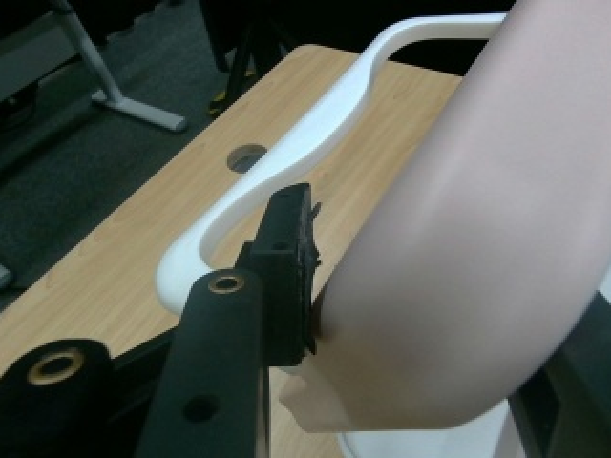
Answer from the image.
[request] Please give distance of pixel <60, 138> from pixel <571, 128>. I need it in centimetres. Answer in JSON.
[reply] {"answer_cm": 194}
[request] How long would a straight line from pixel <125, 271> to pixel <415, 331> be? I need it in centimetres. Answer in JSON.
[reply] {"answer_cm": 39}
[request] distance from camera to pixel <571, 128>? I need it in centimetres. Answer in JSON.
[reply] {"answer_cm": 7}
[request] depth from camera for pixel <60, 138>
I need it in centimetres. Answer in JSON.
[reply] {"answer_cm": 170}
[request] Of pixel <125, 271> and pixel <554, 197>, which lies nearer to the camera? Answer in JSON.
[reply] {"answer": "pixel <554, 197>"}
